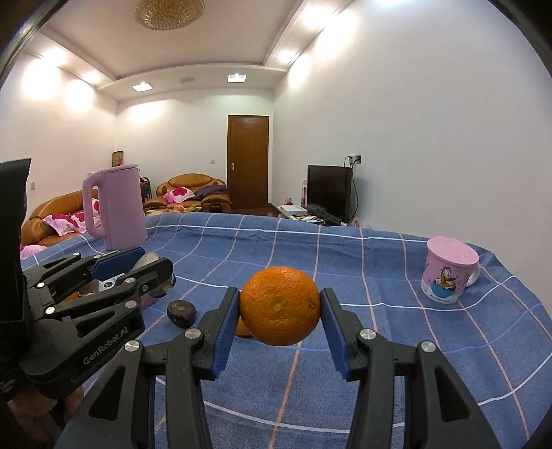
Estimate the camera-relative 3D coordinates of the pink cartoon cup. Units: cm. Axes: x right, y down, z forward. (25.2, 3.6, 23.2)
